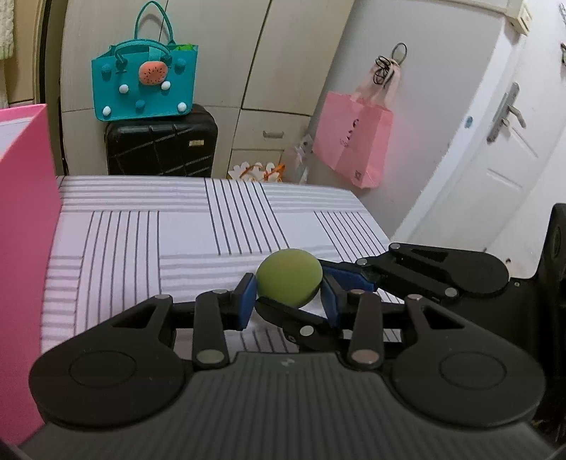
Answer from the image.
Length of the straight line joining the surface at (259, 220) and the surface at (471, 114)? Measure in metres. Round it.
That's roughly 0.64m.

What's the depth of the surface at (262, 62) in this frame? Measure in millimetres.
About 870mm.

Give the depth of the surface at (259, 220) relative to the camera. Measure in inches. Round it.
It's about 11in away.

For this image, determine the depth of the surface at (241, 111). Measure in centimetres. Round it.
Roughly 99cm from the viewpoint.

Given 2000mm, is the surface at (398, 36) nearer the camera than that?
yes

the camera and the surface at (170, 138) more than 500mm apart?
yes

